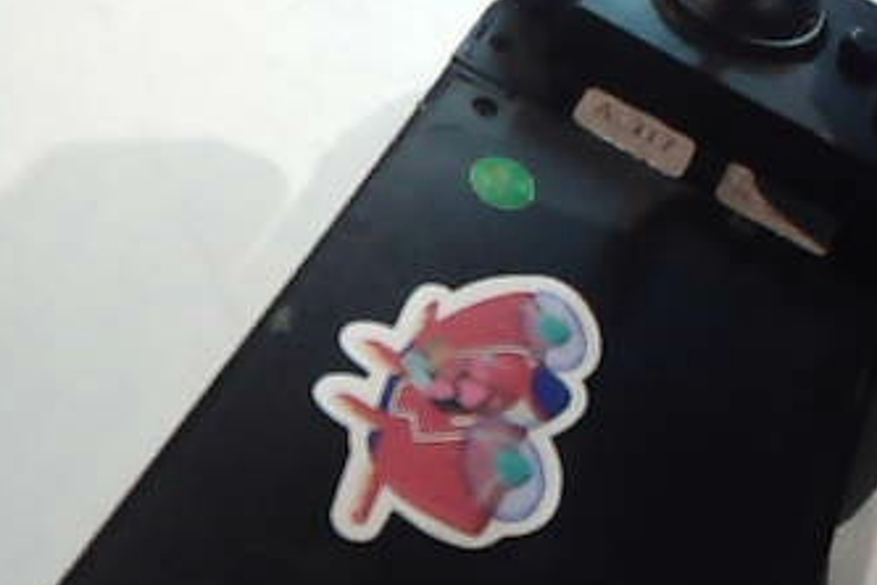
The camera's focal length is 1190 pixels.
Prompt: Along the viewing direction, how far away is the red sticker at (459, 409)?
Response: 15.2 centimeters

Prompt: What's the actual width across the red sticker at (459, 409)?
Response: 3.5 centimeters

